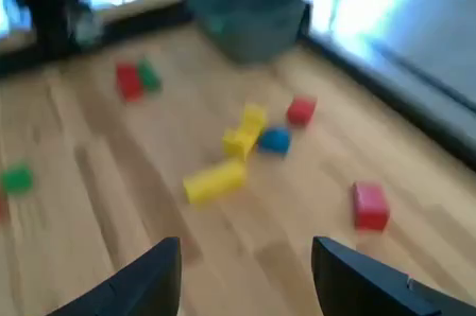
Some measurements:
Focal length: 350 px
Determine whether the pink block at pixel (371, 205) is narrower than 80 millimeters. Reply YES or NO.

YES

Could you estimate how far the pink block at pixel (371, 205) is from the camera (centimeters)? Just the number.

35.5

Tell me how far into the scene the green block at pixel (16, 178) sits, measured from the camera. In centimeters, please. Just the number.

41.3

